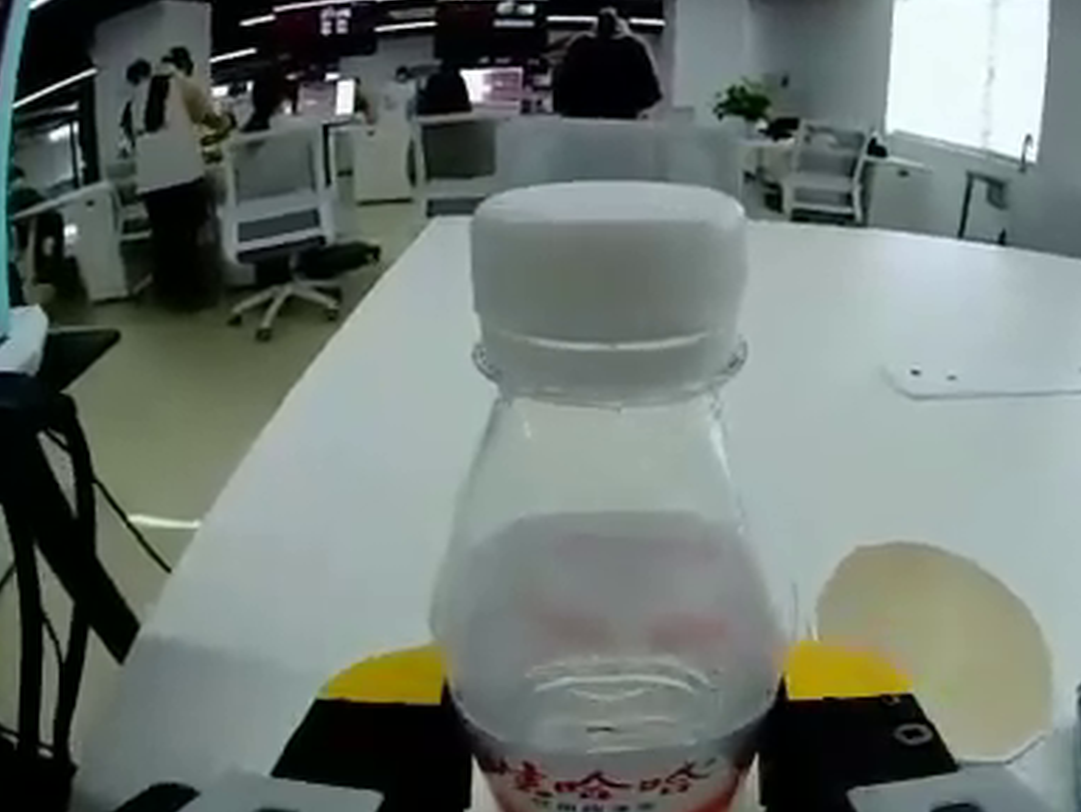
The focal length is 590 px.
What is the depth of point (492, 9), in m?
2.695
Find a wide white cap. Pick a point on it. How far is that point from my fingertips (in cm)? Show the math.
Where the fingertips would meet: pixel (604, 616), depth ≈ 12.4 cm
Wide white cap: pixel (607, 282), depth ≈ 5.8 cm
Ahead = object depth − fingertip depth = 5.8 − 12.4 = -6.6 cm
Right of the fingertips ≈ 0.2 cm
Down from the fingertips ≈ -6.1 cm
Total distance = √(ahead² + right² + down²) = √((-6.6)² + 0.2² + (-6.1)²) = 9.0 cm
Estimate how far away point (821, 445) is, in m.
0.339
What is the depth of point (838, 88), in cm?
451.6
